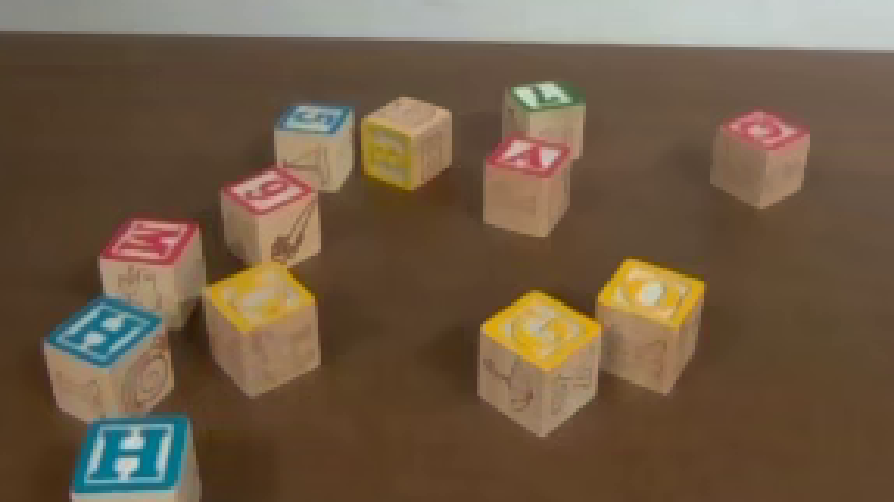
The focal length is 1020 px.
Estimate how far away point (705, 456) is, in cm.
32.7
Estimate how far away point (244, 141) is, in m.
0.518
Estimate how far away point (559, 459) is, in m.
0.326
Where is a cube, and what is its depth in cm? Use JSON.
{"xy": [138, 481], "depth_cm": 27.9}
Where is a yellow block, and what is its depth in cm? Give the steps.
Location: (540, 325)
Opposite edges: (502, 311), (577, 348)
Size in pixels = sqrt((577 - 502)^2 + (348 - 311)^2) = 84 px
Actual size ≈ 2.9 cm
Depth = focal length * actual size / size in pixels = 1020 * 2.9 / 84 = 35.2 cm
